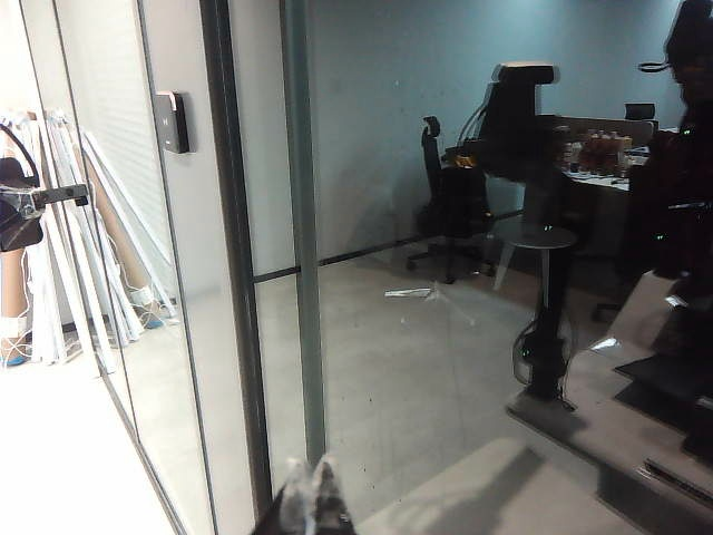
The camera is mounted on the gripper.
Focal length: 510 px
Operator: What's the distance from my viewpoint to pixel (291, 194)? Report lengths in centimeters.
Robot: 67.3 cm
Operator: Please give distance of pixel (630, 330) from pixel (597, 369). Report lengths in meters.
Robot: 0.196 m
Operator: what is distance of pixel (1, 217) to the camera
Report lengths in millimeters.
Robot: 349 mm
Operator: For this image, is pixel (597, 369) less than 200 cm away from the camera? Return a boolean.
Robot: true
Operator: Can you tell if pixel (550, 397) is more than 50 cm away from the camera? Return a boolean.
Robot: true
